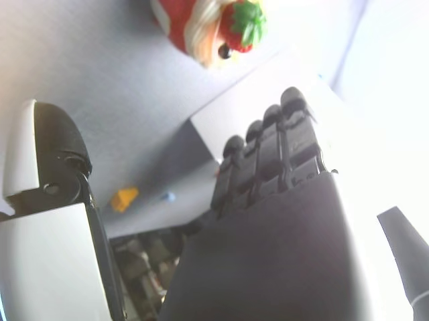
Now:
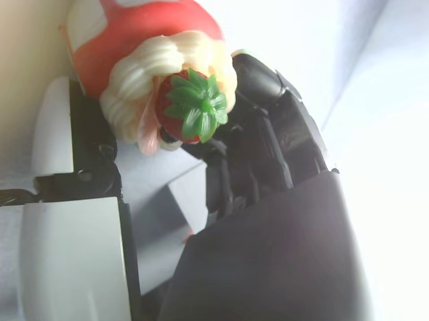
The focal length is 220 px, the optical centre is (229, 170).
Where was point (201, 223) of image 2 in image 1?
[218, 150]
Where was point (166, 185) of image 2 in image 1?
[188, 119]
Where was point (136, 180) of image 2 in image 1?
[159, 115]
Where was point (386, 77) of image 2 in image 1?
out of view
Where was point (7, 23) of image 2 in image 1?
out of view
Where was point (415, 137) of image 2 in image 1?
out of view
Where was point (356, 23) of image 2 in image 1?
out of view
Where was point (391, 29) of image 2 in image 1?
out of view
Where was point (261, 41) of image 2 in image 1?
out of view
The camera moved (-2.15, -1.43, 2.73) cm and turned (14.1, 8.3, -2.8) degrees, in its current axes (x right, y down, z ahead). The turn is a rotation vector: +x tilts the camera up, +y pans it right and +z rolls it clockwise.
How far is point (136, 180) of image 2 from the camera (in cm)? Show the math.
Same point in image 1: (159, 115)
Lens distortion: small
Corrected for the turn = (159, 115) rotated by (-14.1, -8.3, 2.8) degrees = (126, 165)
Disparity in y = 165 − 180 = -15 px
Pixels from centre = 165 − 170 = -5 px
Depth = (focal length × move down − pixels from centre × move ahead) / disparity = (220 × (-1.43) − (-5) × 2.73) / (-15) = (-314.6 − (-13.65)) / (-15) = -300.95 / (-15) = 20.1 cm
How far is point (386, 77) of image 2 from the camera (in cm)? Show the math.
Same point in image 1: out of view, so can't triangulate
Estimated depth ≈ 23.5 cm
